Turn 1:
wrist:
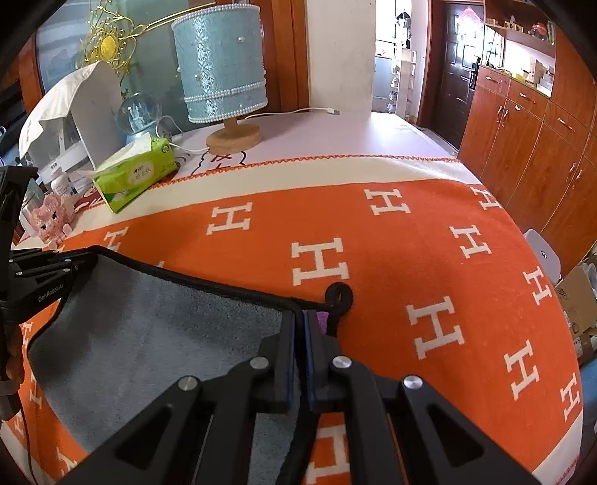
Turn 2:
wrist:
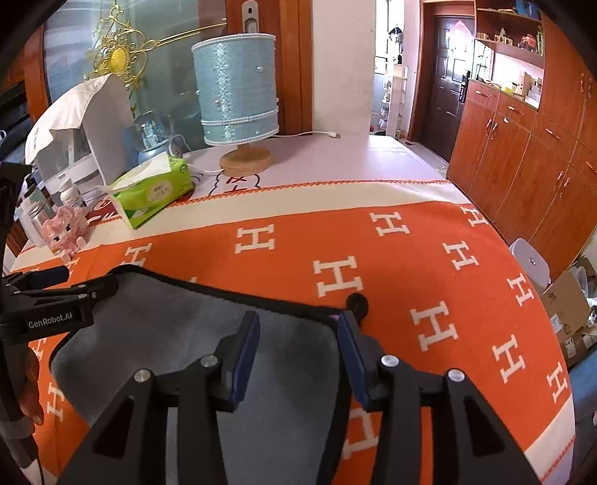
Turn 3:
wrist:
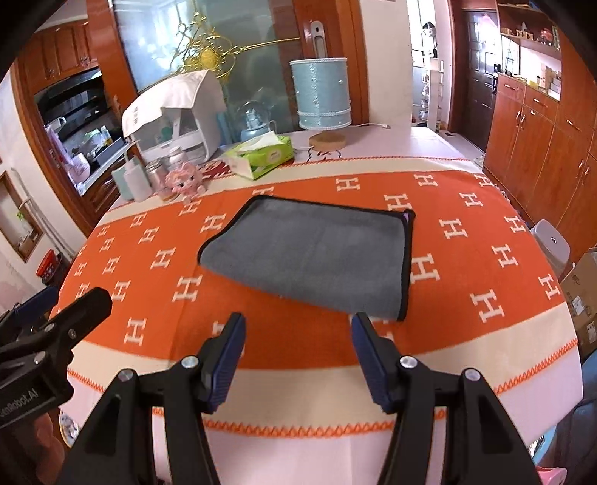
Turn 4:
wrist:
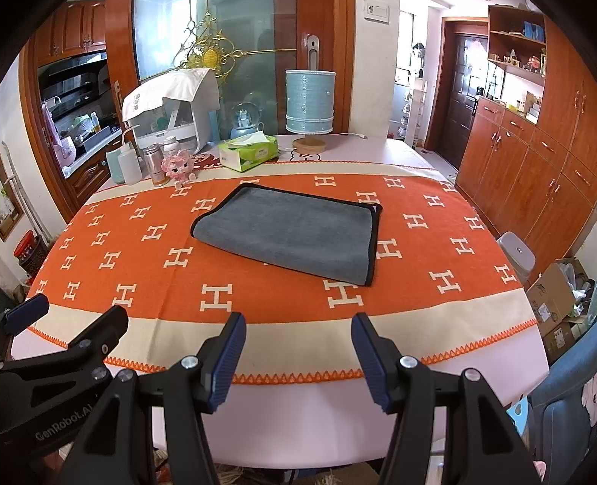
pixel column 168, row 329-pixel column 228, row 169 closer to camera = Pixel column 168, row 329
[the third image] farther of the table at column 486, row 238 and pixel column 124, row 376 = The table at column 486, row 238
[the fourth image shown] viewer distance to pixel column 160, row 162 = 50.6 centimeters
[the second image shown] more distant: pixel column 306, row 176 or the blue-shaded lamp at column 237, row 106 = Pixel column 306, row 176
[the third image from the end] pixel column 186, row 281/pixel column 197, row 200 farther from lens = Pixel column 197, row 200
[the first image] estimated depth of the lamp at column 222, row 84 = 25.7 centimeters
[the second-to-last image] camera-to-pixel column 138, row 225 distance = 48.5 centimeters
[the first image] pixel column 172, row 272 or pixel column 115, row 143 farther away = Pixel column 115, row 143
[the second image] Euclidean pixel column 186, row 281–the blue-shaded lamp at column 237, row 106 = 26.1 centimeters
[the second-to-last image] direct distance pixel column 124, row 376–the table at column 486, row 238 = 46.5 centimeters
